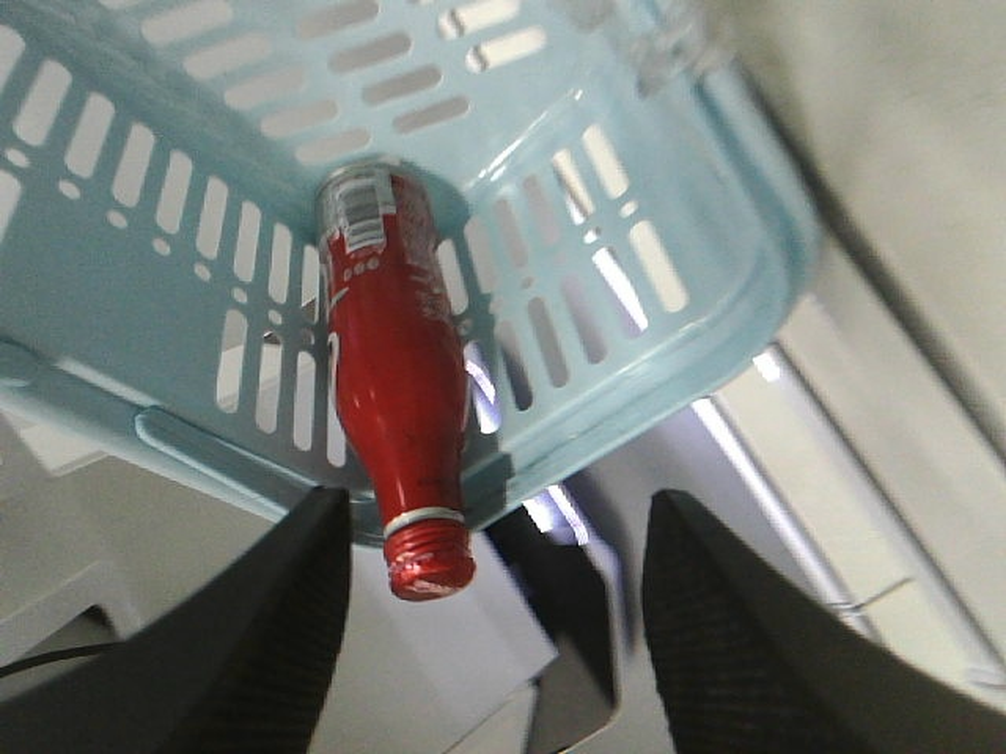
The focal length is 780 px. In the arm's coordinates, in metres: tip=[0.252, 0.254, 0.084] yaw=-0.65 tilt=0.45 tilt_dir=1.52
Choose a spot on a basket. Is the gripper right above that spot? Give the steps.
Basket: at (623, 211)
Going straight down, the gripper lands at: (608, 439)
Gap right in the picture ≈ -0.002 m
Gap up in the picture ≈ 0.085 m
Picture right, in the arm's axes = (cos(yaw), sin(yaw)) = (cos(-0.65), sin(-0.65)) = (0.796, -0.605)
Picture up, in the arm's axes = (-sin(yaw), cos(yaw)) = (0.605, 0.796)
Move = gap right * picture right + gap up * picture up = -0.002 * (0.796, -0.605) + 0.085 * (0.605, 0.796) = (0.050, 0.069) m
Goal = tip + move = (0.252, 0.254) + (0.050, 0.069) = (0.302, 0.323) m
Distance to move = sqrt(0.050^2 + 0.069^2) = 0.085 m
Lined up (within 0.02 m)? 0.085 >= 0.02, so no
